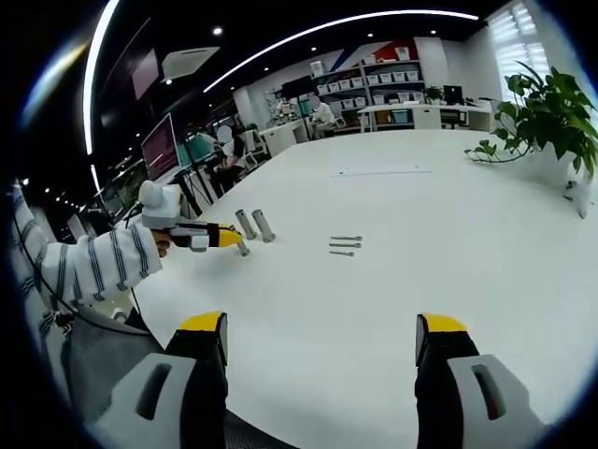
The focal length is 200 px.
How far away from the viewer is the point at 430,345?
9.2 cm

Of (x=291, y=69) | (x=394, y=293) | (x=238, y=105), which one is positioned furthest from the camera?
(x=238, y=105)

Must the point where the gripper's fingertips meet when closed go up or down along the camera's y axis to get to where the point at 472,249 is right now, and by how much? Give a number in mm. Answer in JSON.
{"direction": "up", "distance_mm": 32}

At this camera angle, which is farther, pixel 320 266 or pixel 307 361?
pixel 320 266

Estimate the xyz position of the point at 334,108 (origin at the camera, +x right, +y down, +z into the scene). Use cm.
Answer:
(59.8, -312.1, 439.9)

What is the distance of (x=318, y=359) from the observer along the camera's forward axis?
0.581 ft

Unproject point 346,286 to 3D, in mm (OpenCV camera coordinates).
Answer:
(45, 75, 248)

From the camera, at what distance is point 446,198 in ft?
1.078

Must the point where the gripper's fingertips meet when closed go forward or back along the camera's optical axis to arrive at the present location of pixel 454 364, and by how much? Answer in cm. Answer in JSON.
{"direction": "back", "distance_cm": 6.1}

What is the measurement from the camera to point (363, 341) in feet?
0.592

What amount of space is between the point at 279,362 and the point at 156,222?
0.859ft

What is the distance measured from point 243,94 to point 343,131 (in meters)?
3.508

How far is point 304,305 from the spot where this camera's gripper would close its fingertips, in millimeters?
122

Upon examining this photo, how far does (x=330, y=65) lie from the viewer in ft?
13.259

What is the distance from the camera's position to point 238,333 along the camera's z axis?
22.5 cm

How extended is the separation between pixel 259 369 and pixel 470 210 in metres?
0.419

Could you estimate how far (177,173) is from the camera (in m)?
0.588

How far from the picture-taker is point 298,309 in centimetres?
23.9

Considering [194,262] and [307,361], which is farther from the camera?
[194,262]

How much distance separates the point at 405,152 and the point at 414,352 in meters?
0.624

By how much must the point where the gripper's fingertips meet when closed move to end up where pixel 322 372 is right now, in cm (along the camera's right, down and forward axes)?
(0.7, 8.5, 3.8)

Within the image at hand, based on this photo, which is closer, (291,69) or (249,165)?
(249,165)

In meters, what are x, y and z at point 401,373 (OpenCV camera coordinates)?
(0.086, 0.139, 0.138)

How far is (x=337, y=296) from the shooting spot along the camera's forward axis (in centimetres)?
23.9

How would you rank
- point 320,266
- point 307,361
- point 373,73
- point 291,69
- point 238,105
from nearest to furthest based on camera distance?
point 307,361
point 320,266
point 373,73
point 291,69
point 238,105

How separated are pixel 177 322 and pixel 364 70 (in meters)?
5.510

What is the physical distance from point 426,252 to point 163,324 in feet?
1.522
